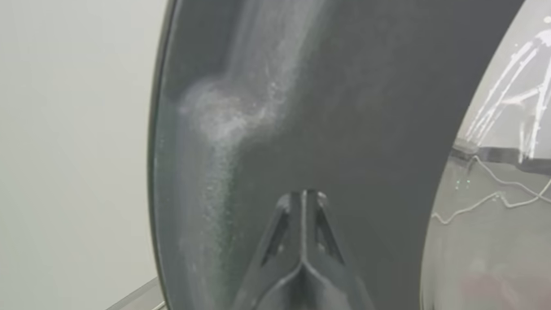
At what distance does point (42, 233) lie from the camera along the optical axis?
0.704 meters

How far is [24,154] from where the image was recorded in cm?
66.6

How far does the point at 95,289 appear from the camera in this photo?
78.2cm

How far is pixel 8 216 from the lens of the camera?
66.4cm

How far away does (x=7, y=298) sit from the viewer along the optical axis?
678 millimetres

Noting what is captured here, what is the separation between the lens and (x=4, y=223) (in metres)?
0.662

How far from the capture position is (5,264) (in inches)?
26.29

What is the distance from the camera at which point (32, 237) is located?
27.32 inches

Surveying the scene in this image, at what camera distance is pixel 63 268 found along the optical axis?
0.736 m
